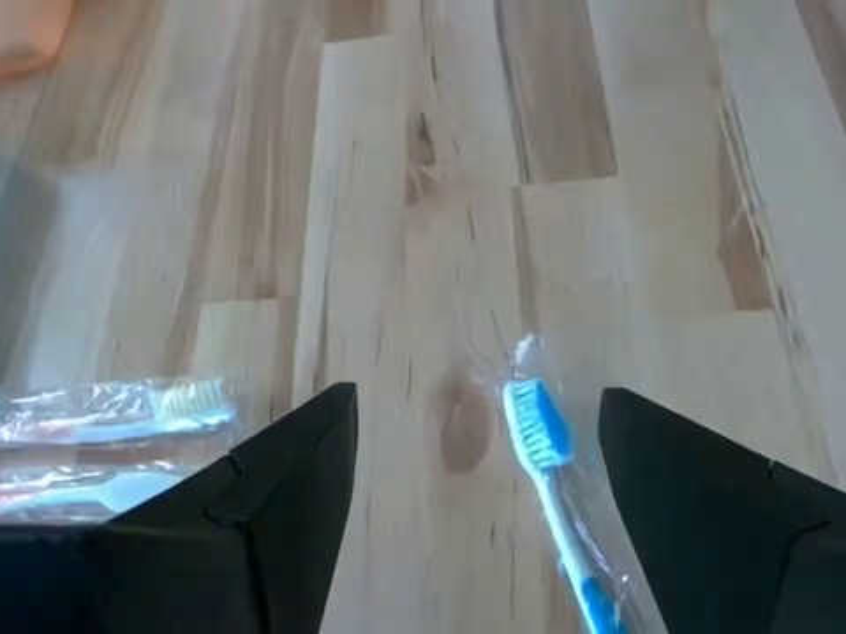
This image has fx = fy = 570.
- required lateral move for the blue-bristled toothbrush at (538, 425): right
- the blue-bristled toothbrush at (538, 425) up/down offset (gripper frame) (centimeters): down by 4.0
- gripper advance needed to reach the blue-bristled toothbrush at (538, 425) (centimeters): 6.7
